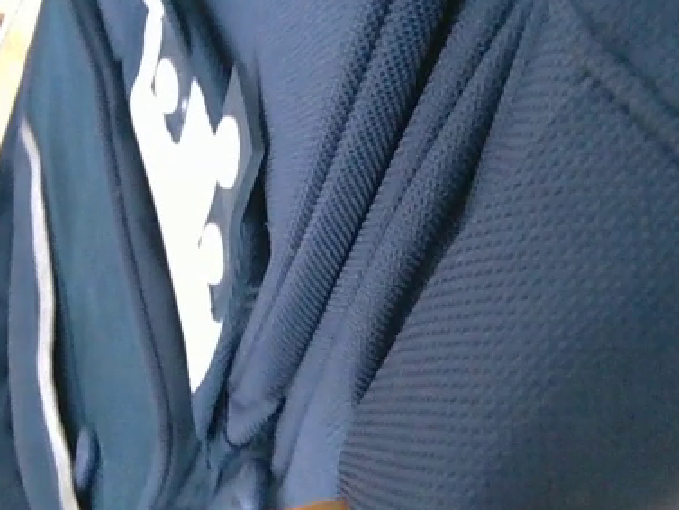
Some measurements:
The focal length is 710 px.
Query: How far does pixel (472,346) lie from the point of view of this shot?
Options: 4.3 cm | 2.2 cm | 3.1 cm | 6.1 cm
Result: 6.1 cm
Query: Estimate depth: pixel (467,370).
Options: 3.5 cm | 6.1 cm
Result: 6.1 cm
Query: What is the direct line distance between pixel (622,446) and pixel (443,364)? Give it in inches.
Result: 0.6 in.
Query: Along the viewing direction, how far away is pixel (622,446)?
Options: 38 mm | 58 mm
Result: 58 mm
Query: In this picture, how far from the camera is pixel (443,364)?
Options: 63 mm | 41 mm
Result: 63 mm
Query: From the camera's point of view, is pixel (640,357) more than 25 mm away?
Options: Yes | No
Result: Yes
